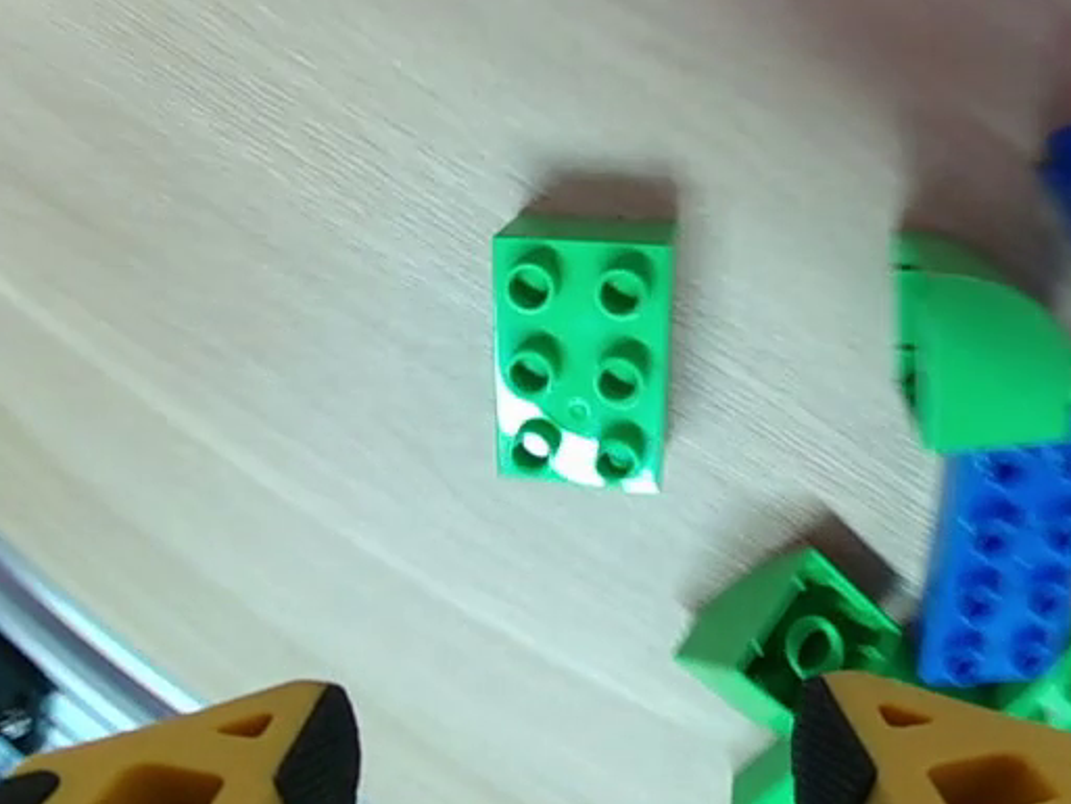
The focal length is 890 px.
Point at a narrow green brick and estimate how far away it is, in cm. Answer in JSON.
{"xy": [763, 792], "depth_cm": 18.4}
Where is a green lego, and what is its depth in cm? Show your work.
Position in the image: (583, 289)
Opposite edges: (494, 349), (670, 358)
Apparent span = √((670 - 494)² + (358 - 349)²) = 176 px
True span ≈ 3.2 cm
Distance = focal length × true span / apparent span = 890 × 3.2 / 176 = 16.2 cm
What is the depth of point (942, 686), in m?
0.168
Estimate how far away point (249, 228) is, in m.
0.187
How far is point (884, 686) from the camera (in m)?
0.082
